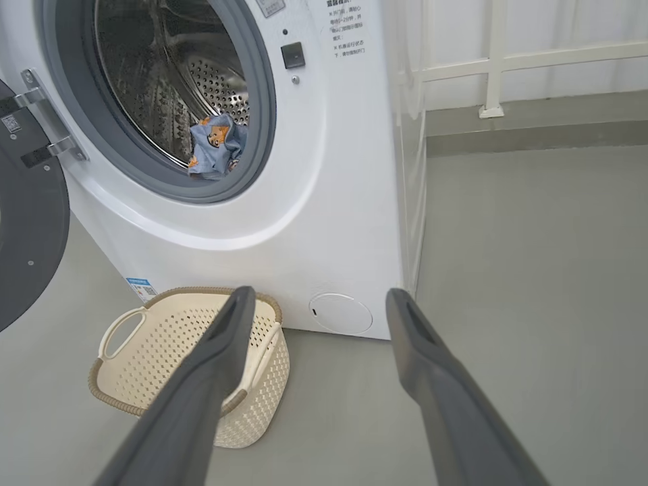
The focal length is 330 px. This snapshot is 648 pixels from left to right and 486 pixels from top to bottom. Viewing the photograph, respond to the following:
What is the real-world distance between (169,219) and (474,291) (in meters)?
0.56

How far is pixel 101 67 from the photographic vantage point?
1.495ft

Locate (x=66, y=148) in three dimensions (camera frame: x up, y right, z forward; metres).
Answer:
(0.138, -0.373, 0.455)

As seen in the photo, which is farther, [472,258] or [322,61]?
[472,258]

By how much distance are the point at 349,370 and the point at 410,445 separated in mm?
142

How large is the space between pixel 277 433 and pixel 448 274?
1.406 feet

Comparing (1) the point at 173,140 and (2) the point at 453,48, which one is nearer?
(1) the point at 173,140

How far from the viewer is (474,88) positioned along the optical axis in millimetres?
1006

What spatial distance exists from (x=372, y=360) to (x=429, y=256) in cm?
27.0

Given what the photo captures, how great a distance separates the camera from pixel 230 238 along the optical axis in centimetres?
52.0

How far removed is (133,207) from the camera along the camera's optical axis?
1.736 feet

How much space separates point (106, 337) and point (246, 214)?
305 mm

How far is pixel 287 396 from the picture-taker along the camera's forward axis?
54.7 cm

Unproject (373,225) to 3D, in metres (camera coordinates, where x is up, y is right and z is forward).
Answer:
(0.023, 0.062, 0.420)

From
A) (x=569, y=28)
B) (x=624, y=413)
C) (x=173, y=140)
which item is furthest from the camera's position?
(x=569, y=28)

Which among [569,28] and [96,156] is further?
[569,28]

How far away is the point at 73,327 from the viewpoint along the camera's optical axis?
28.84 inches

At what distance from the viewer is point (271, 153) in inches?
16.15

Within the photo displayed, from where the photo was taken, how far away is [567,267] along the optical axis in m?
0.63

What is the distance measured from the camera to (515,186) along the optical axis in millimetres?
839

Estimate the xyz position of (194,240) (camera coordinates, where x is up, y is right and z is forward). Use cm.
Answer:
(0.4, -21.3, 53.7)

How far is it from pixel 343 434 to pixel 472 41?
1.03m

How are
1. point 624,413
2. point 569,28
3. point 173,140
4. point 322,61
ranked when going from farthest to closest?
1. point 569,28
2. point 173,140
3. point 624,413
4. point 322,61
